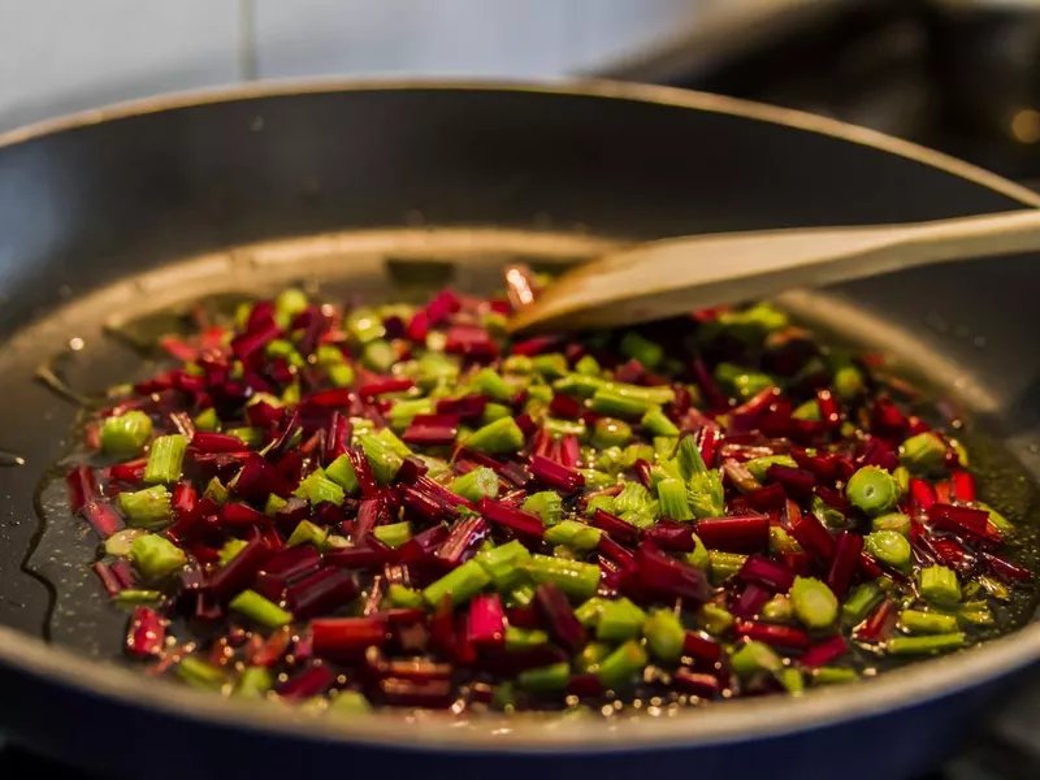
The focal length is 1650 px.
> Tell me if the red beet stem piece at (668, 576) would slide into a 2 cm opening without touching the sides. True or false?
True.
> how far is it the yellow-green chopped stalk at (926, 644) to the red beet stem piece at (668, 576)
Around 5.7 cm.
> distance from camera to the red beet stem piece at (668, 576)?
Around 35.7 cm.
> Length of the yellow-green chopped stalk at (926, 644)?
Around 1.7 cm.
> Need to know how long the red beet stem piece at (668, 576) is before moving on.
Around 1.8 cm.
